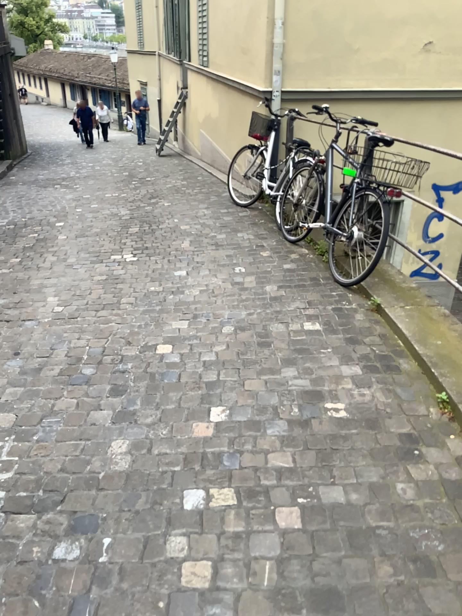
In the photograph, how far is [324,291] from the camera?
3.53 metres

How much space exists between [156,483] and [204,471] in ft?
0.62

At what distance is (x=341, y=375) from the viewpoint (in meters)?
2.56

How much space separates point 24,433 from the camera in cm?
219

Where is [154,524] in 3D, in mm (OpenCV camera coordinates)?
(-258, 758, 1723)

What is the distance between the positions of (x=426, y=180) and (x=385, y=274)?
28.3 inches

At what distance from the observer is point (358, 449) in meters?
2.04

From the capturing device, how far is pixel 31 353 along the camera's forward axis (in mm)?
2875

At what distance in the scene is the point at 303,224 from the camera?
441cm

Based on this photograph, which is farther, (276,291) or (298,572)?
(276,291)

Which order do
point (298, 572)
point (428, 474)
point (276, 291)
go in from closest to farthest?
1. point (298, 572)
2. point (428, 474)
3. point (276, 291)

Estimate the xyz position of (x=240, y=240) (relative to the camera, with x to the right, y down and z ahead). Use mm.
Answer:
(98, -558, 4668)

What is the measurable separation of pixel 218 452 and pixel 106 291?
1.98 metres

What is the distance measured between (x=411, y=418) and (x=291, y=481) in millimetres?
676

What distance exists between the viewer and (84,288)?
148 inches

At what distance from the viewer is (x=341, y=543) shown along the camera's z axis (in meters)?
1.63

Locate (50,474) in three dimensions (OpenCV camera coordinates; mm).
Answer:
(-692, 666, 1957)

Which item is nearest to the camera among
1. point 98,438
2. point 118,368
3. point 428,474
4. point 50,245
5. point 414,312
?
point 428,474

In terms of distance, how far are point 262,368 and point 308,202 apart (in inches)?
85.8

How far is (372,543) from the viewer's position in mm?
1628

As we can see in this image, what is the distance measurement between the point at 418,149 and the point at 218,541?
9.13 feet

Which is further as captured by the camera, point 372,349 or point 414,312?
point 414,312
